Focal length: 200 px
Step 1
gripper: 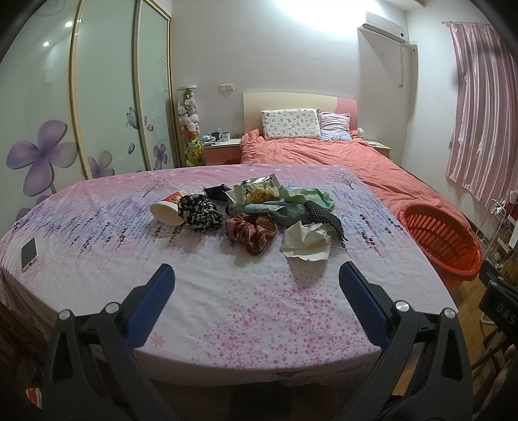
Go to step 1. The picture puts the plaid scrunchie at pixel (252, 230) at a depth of 30 centimetres.
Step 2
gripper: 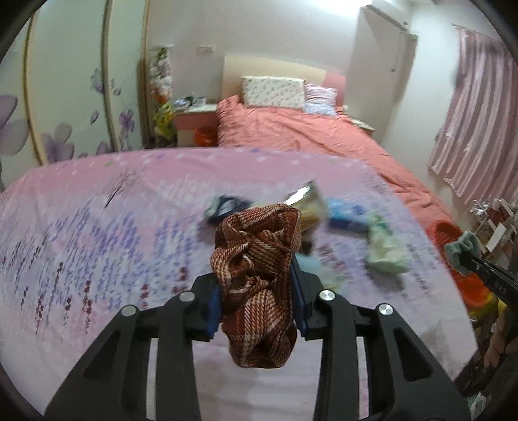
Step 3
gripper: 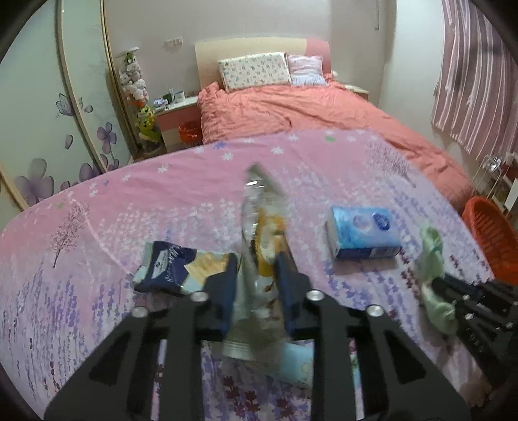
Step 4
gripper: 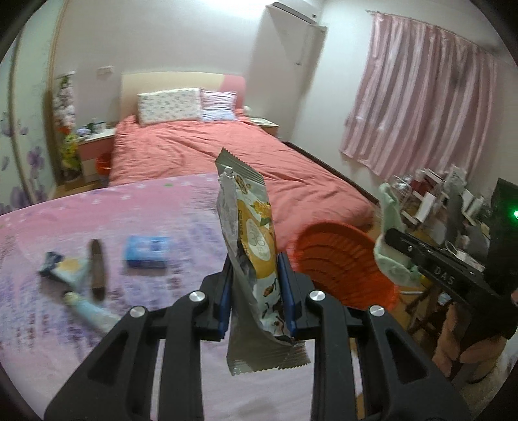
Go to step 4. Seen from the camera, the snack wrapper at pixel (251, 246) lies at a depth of 10 centimetres.
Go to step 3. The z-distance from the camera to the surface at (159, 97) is 165 centimetres.
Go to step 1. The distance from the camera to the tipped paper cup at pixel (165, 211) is 36 centimetres.
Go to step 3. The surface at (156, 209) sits 23 centimetres from the camera.
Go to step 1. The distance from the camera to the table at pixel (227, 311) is 22 centimetres.
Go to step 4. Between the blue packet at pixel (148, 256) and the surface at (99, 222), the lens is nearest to the blue packet at pixel (148, 256).
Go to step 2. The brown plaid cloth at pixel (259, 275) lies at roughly 10 centimetres from the camera.
